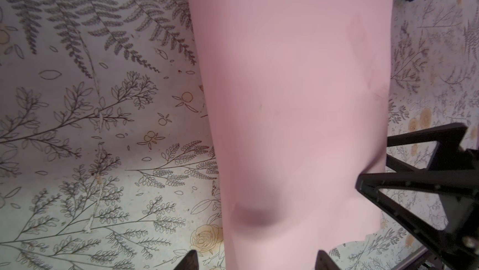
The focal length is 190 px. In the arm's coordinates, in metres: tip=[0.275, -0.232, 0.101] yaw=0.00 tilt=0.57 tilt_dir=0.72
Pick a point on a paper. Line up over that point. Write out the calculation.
Paper: pixel (286, 109)
Where the gripper would land: (213, 201)
Gap right in the picture ~ 0.020 m
Gap up in the picture ~ 0.072 m
Picture right, in the arm's axes = (cos(yaw), sin(yaw)) = (cos(0.00), sin(0.00)) = (1.000, 0.000)
Picture up, in the arm's axes = (-sin(yaw), cos(yaw)) = (0.000, 1.000)
Move = gap right * picture right + gap up * picture up = 0.020 * (1.000, 0.000) + 0.072 * (0.000, 1.000) = (0.020, 0.072) m
Goal = tip + move = (0.275, -0.232) + (0.020, 0.072) = (0.295, -0.160) m
Distance to move = sqrt(0.020**2 + 0.072**2) = 0.075 m
Lined up to begin with (within 0.02 m)? 0.075 >= 0.02, so no
